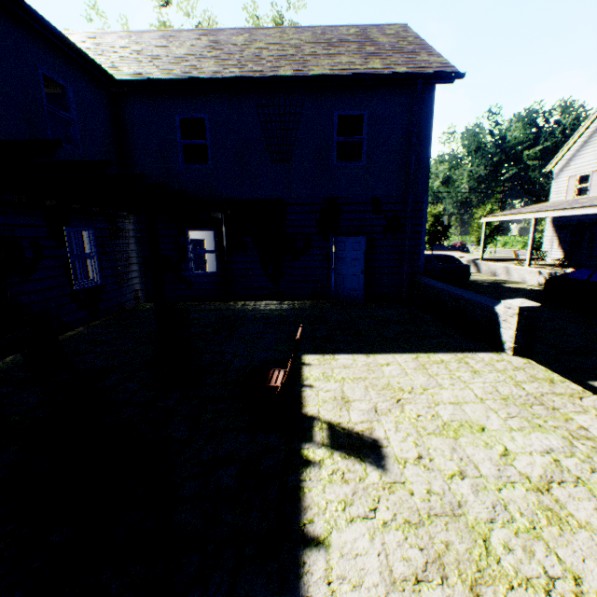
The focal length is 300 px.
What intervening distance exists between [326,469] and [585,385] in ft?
17.8

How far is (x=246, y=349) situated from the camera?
6.13 meters

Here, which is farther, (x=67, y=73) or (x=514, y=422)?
(x=67, y=73)

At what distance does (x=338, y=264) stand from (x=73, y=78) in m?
8.84

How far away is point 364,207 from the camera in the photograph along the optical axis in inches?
392

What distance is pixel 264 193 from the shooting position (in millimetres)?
9898

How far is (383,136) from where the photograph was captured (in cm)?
952

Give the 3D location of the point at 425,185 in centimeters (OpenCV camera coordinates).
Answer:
(418, -372, 980)

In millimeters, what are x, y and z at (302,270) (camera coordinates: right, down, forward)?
(146, -960, 10414)

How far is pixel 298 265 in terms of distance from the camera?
10.4m

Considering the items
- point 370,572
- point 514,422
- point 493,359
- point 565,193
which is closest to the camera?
point 370,572

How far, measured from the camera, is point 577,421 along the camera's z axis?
3.64m

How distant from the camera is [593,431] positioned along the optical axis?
3445mm

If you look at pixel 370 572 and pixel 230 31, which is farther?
pixel 230 31

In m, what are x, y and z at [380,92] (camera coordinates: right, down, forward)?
(2.53, -6.38, 9.26)

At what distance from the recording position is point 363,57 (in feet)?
33.0

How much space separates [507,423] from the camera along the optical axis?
3.62 m

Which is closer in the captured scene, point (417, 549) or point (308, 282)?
point (417, 549)

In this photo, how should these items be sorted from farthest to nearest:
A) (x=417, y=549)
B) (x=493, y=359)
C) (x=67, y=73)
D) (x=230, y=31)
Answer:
(x=230, y=31), (x=67, y=73), (x=493, y=359), (x=417, y=549)

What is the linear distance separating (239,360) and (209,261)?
14.4m

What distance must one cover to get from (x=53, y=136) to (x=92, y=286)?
18.0 ft

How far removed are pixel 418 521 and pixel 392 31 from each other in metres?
16.7

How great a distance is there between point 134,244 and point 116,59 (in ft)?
21.7
